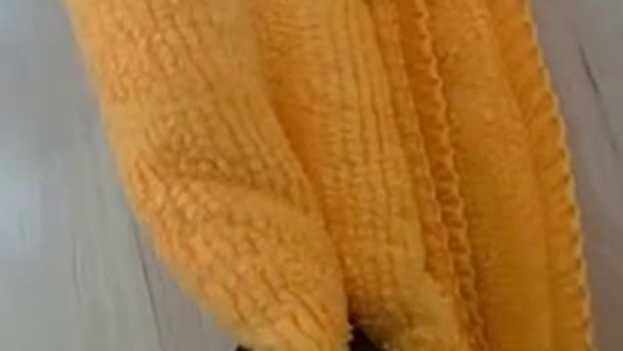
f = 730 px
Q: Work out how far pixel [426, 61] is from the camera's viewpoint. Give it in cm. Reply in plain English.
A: Pixel [426, 61] has a depth from the camera of 11.4 centimetres.
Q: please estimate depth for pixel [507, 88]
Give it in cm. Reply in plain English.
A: In this image, the depth of pixel [507, 88] is roughly 11.4 centimetres.
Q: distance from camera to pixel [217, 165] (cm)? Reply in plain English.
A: From the viewpoint of this photo, pixel [217, 165] is 9.7 centimetres away.
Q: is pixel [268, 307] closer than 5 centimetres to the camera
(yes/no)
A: No.
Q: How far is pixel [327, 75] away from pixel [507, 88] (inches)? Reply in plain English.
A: Pixel [507, 88] lies at a distance from pixel [327, 75] of about 1.1 inches.
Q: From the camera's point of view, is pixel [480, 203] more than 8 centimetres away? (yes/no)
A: Yes.
